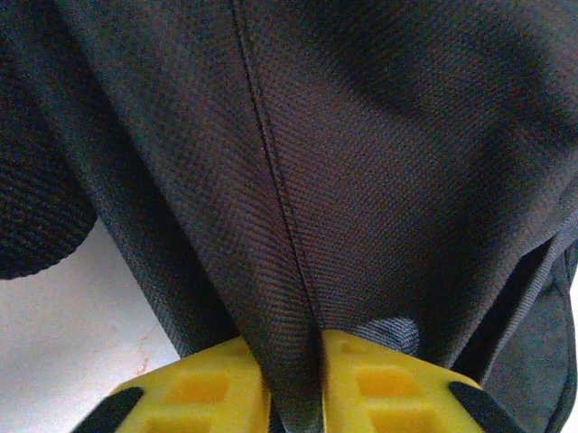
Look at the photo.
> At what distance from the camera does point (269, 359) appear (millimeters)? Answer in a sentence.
From the viewpoint of this photo, point (269, 359) is 76 mm away.
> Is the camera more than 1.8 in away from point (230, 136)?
yep
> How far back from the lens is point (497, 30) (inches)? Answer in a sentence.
Point (497, 30) sits 3.2 in from the camera.
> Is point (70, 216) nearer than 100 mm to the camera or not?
yep
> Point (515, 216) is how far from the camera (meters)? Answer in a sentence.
The camera is separated from point (515, 216) by 0.101 m.
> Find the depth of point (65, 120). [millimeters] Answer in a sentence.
From the viewpoint of this photo, point (65, 120) is 67 mm away.
